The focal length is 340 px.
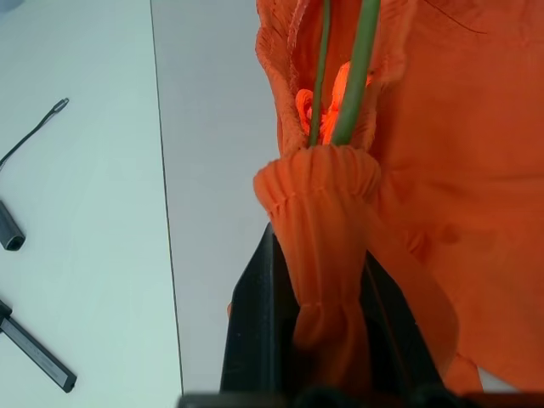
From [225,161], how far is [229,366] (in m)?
0.268

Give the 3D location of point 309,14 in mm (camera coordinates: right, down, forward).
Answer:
(18, -83, 143)

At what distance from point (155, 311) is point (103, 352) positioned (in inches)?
2.83

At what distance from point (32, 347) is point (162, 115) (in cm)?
28.7

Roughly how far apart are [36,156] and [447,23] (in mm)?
514

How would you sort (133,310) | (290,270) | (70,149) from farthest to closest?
(70,149) → (133,310) → (290,270)

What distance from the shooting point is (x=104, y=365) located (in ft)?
1.017

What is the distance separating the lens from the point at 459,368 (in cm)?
17.7

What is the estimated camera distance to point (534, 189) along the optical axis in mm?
187

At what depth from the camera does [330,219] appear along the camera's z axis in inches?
2.47

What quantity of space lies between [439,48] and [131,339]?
34.6 centimetres

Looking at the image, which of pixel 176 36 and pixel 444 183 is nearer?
pixel 444 183

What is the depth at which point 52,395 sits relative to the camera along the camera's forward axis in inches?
12.82

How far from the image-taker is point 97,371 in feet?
1.020

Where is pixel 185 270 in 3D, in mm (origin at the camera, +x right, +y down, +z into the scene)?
(-74, 59, 298)

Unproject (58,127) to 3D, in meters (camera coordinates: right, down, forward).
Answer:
(-0.292, -0.108, 0.462)

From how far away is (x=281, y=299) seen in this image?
2.42 inches

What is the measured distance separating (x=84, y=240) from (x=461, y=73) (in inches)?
15.28

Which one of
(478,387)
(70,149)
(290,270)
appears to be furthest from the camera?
(70,149)

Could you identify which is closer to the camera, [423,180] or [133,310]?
[423,180]

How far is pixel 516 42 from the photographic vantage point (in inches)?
8.99

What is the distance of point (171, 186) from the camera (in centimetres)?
33.6
